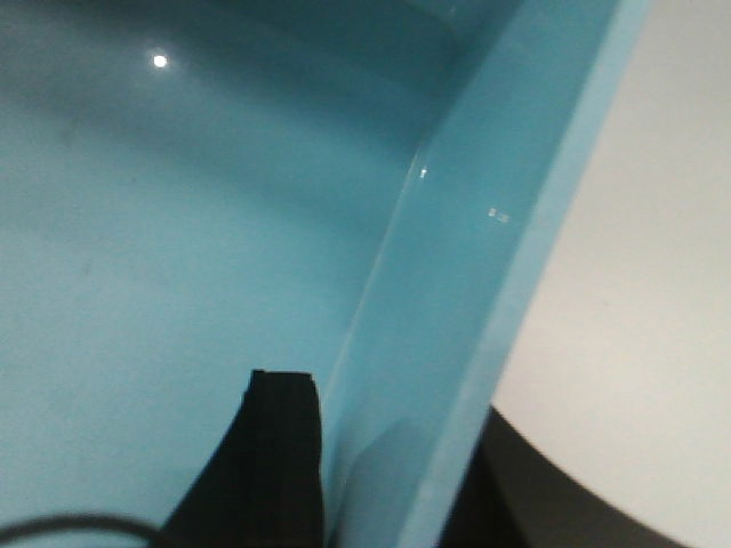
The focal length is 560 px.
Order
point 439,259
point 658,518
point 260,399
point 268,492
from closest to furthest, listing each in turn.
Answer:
point 268,492, point 260,399, point 439,259, point 658,518

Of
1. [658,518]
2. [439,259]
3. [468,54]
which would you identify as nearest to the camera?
[439,259]

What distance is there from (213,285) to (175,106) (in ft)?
0.199

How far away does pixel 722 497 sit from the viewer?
0.220 metres

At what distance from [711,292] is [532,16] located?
155 millimetres

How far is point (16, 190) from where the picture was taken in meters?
0.177

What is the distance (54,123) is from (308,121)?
0.080m

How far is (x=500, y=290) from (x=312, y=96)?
127 millimetres

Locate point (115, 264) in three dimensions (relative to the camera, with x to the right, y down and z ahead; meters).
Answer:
(-0.082, 0.003, 0.188)

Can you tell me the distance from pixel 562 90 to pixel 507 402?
0.481ft

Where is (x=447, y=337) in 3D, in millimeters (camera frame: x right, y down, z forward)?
(14, 14, 96)

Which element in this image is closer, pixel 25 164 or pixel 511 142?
pixel 511 142

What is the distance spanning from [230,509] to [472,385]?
35 mm

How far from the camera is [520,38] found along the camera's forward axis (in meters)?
0.123

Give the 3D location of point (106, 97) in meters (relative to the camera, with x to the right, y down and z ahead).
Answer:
(-0.082, -0.050, 0.181)

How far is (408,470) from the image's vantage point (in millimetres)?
84

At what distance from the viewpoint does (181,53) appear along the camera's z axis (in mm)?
177

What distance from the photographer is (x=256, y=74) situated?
0.607ft

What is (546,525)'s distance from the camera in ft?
0.219

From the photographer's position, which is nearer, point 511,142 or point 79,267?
point 511,142

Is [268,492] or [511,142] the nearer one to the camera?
[268,492]

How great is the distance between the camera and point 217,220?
0.644 ft

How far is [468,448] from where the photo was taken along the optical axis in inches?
2.98
